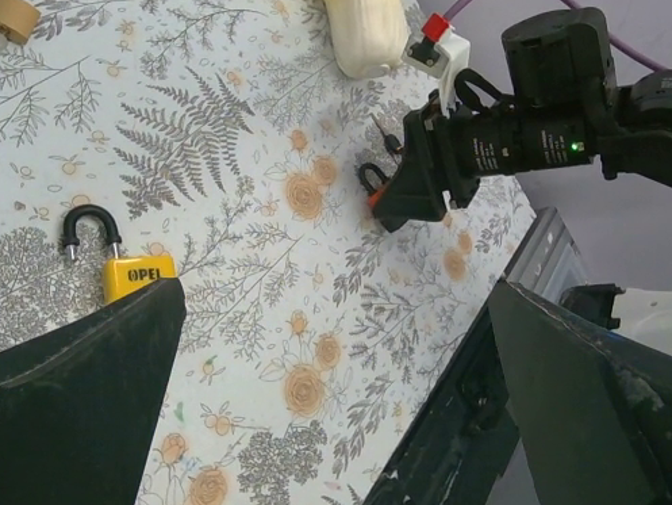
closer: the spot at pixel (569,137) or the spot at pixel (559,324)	the spot at pixel (559,324)
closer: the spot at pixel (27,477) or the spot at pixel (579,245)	the spot at pixel (27,477)
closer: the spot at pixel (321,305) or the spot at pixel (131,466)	the spot at pixel (131,466)
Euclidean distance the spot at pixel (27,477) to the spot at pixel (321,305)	395 mm
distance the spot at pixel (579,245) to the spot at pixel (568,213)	58 mm
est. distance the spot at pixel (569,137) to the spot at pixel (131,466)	387 mm
